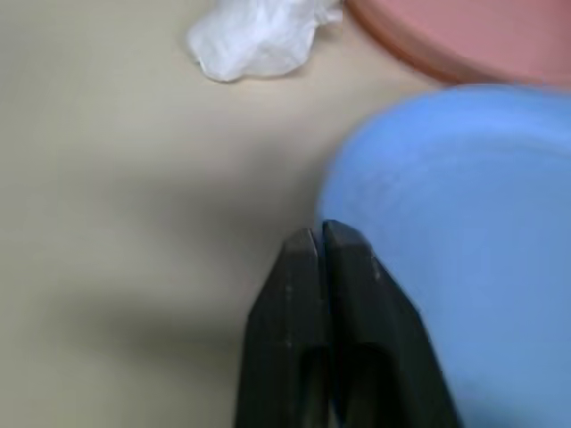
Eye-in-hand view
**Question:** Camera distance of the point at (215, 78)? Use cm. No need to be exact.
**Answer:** Approximately 17 cm.

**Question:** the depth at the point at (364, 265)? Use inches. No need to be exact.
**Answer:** I'd estimate 3 in.

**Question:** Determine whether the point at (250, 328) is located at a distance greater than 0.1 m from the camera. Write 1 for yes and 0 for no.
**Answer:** 0

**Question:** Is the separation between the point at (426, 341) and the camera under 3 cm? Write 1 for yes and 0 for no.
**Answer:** 0

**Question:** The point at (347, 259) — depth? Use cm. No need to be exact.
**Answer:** Approximately 7 cm.

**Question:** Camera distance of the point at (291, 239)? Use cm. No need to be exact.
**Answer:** Somewhere near 8 cm.

